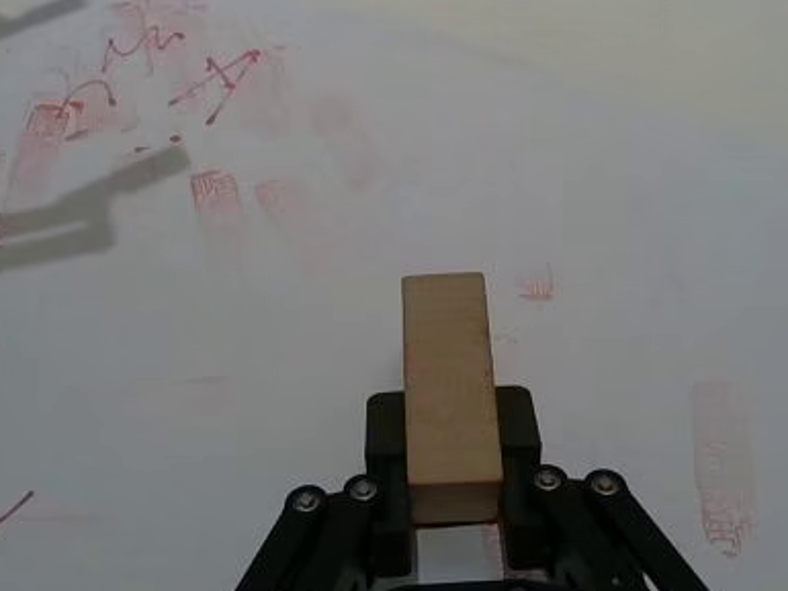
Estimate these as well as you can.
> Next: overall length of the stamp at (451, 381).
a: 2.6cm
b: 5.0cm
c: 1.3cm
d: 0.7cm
b
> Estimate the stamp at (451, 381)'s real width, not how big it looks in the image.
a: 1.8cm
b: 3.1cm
a
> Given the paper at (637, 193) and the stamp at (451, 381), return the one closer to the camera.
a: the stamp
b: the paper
a
